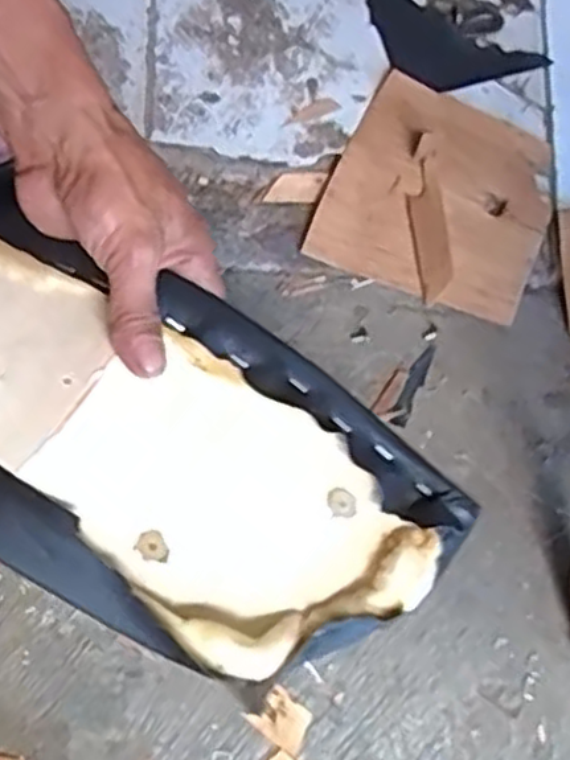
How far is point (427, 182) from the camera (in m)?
0.62
